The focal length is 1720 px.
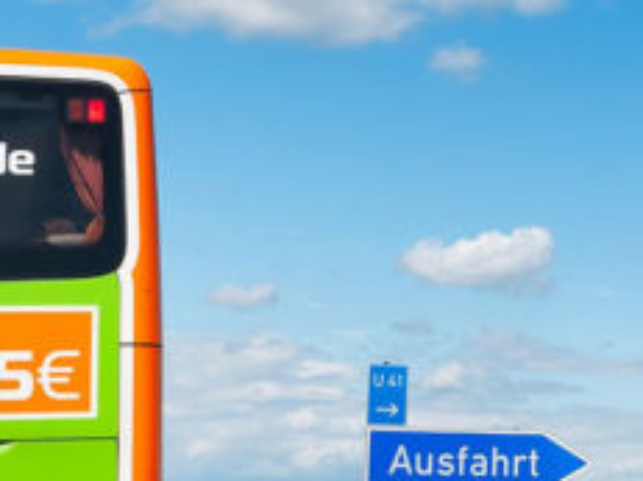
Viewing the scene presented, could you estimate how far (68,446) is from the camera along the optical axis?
7.95m

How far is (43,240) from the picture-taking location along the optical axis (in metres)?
8.18

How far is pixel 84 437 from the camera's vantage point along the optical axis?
797 cm

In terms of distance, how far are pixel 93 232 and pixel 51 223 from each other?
0.20 m

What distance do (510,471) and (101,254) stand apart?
35.8ft

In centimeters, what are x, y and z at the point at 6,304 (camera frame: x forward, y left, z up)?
(795, 143, -30)

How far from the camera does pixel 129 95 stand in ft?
28.0

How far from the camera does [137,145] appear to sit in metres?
8.46

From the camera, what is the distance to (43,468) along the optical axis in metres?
7.92

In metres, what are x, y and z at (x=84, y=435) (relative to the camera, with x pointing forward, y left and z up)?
(7.97, 1.09, -0.90)

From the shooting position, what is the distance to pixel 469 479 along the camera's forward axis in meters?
18.3

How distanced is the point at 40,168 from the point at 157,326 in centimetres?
96

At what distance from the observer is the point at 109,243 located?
26.9 feet

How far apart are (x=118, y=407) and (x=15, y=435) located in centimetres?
48

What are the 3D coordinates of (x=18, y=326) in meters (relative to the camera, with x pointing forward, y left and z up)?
(7.93, 1.38, -0.40)

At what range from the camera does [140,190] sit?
835 centimetres
